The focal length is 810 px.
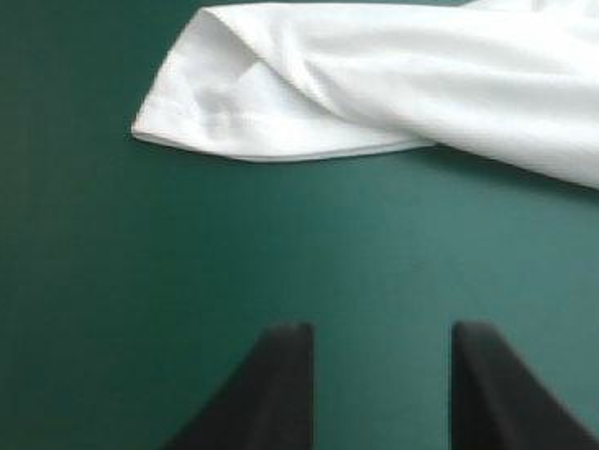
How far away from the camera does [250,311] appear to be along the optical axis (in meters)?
0.36

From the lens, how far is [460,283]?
0.36 metres

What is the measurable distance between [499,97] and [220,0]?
158mm

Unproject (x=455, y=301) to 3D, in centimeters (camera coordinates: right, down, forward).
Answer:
(6.8, 3.4, 35.4)

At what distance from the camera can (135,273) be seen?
37.2cm

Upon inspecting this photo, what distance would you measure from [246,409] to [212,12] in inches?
13.37

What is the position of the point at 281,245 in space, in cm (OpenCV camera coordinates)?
(-0.8, 0.9, 37.1)

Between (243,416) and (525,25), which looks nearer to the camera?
(243,416)

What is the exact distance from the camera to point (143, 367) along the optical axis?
1.167 feet

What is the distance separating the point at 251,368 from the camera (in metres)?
0.10

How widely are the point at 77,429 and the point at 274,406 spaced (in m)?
0.28

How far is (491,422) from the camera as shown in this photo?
0.09 m

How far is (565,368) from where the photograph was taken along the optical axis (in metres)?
0.34

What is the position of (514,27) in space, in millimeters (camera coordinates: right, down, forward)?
(106, -98, 387)

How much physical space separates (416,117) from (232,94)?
0.09m

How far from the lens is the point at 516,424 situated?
87mm

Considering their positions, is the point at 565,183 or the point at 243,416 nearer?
the point at 243,416

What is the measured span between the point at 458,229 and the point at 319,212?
6.5 centimetres

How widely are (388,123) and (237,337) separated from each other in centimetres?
12.0

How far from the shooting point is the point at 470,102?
14.74 inches
